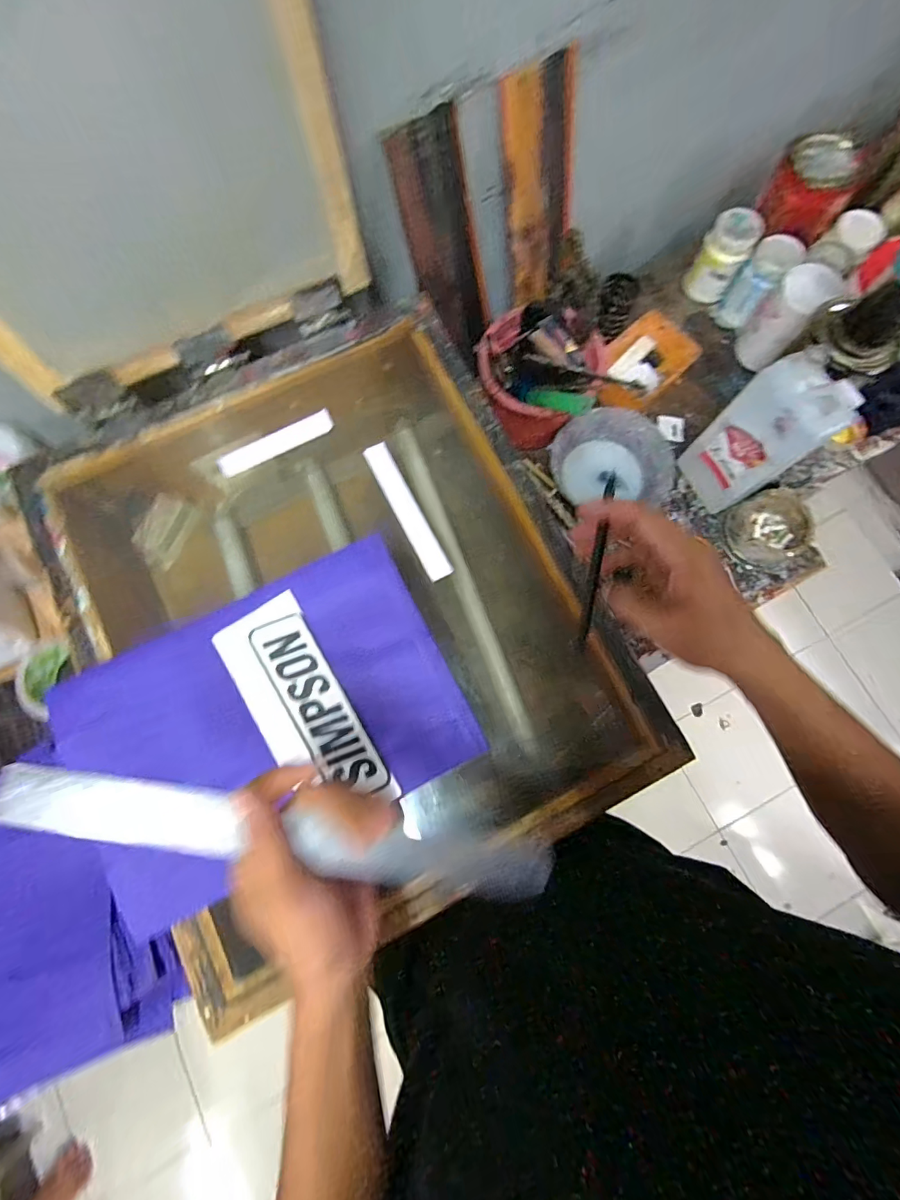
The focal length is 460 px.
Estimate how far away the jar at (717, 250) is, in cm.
69.1
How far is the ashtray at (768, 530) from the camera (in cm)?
62.0
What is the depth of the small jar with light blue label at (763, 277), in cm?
67.7
